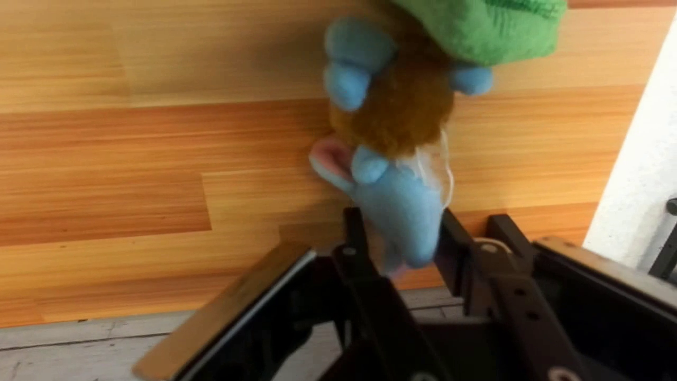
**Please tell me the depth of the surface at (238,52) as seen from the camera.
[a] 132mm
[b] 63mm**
a

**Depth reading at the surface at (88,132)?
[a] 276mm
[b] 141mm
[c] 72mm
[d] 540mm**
b

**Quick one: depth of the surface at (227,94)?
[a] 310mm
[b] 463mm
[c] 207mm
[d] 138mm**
d

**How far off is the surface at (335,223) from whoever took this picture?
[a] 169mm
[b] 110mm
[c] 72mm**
a

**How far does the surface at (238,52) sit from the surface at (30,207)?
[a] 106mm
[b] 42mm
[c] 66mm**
a

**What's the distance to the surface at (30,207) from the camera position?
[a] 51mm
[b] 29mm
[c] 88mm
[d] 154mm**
d

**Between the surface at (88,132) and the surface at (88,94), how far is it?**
14mm

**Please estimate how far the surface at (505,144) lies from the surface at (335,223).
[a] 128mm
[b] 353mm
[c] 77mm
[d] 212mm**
c

